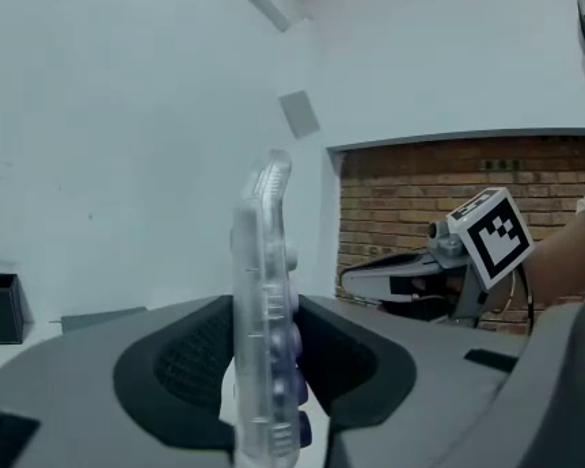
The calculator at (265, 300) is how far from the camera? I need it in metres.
0.091 metres, roughly.
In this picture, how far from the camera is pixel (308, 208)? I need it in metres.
Close to 1.082 metres.
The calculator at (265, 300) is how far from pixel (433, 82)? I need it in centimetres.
About 121.2 centimetres, straight-line.
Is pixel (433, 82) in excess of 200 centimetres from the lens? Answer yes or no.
No.
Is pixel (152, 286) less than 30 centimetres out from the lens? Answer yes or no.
No.
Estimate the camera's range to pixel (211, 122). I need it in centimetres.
Somewhere near 64.5 centimetres.
